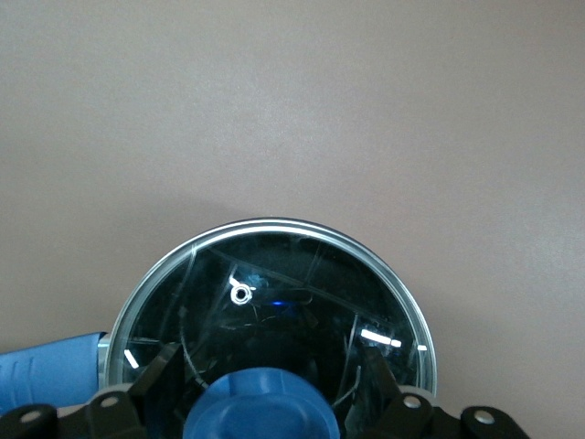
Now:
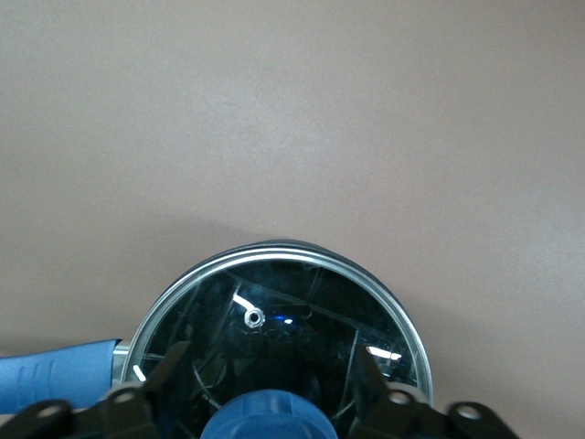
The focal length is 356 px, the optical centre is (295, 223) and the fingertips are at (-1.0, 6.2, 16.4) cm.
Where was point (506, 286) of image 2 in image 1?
[511, 282]
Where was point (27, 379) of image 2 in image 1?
[6, 378]
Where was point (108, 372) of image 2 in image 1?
[93, 367]
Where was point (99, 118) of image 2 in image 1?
[87, 103]
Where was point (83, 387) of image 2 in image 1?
[67, 383]
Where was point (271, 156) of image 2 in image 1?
[268, 145]
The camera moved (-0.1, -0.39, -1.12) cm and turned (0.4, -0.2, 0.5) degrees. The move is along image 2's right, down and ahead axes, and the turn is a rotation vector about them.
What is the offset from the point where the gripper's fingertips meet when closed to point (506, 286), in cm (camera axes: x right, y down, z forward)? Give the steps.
In image 1: (511, 282)
Lens distortion: small
Without the rotation = (511, 282) rotated by (-0.4, 0.2, -0.5) degrees = (513, 283)
Shift in x = 513 - 506 = 7 px, too small to triangulate
Depth ≈ 27.9 cm
Right of the camera ≈ 16.8 cm
Down from the camera ≈ 5.0 cm
From the fingertips = (right, down, depth) - fingertips = (16.8, 5.0, 27.9) - (-1.0, 6.2, 16.4) = (17.8, -1.2, 11.5) cm
Between the fingers? no
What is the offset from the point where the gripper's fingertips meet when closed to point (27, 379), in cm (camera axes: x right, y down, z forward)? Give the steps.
In image 1: (6, 378)
Lens distortion: small
Without the rotation = (6, 378) rotated by (-0.4, 0.2, -0.5) degrees = (9, 383)
Shift in x = 9 - 27 = -18 px
Pixels from centre = 9 - 295 = -286 px
Depth = (focal length × move right - pixels from centre × move ahead) / shift = (356 × (-0.1) - (-286) × (-1.12)) / (-18) = (-35.6 - 320.32) / (-18) = -355.92 / (-18) = 19.8 cm
Right of the camera ≈ -15.1 cm
Down from the camera ≈ 8.8 cm
From the fingertips = (right, down, depth) - fingertips = (-15.1, 8.8, 19.8) - (-1.0, 6.2, 16.4) = (-14.1, 2.6, 3.4) cm
Between the fingers? no
